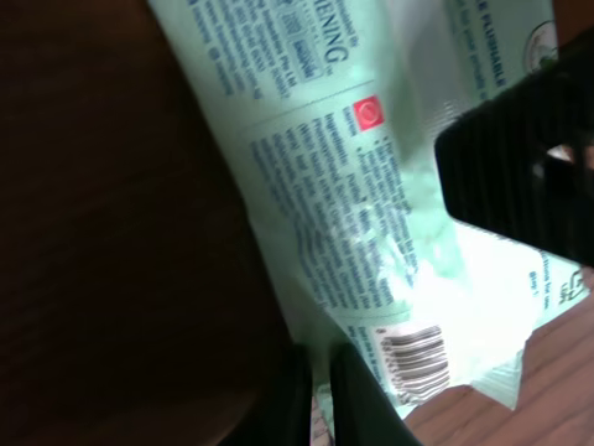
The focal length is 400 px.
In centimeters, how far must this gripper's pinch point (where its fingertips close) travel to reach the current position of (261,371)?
1.2

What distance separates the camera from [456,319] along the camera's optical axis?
0.086 m

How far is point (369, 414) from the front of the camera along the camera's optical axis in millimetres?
61

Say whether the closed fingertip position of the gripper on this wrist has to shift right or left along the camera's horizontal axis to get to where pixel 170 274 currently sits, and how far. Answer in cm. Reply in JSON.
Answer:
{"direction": "left", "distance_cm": 3.1}

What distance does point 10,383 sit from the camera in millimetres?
78

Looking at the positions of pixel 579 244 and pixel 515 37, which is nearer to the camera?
pixel 579 244

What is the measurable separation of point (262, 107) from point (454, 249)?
49 millimetres

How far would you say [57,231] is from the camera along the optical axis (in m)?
0.080

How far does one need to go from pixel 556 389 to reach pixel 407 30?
13.2cm

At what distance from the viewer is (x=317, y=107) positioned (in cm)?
7.5

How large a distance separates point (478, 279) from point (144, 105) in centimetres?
8.0

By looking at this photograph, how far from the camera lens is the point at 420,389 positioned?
0.294 feet

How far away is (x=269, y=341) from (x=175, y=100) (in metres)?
0.058

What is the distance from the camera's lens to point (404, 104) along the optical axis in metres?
0.078

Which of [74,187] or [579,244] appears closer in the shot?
[579,244]

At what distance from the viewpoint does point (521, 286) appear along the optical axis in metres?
0.088

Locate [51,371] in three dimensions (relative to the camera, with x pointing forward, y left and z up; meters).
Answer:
(0.080, 0.048, -0.029)

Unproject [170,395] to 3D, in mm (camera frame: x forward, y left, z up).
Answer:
(88, 27, -38)

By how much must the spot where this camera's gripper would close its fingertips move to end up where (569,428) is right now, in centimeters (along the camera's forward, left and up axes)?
(4.4, -9.5, -4.0)

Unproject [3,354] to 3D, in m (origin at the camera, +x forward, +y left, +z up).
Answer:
(0.077, 0.055, -0.025)

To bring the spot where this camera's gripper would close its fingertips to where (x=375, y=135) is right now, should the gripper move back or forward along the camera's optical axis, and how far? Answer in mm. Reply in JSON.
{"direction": "back", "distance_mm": 18}

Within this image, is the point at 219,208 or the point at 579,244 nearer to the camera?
the point at 579,244

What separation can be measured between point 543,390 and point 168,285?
0.425 feet

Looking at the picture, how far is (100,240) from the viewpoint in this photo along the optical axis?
0.082 metres

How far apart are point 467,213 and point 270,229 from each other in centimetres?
3.9
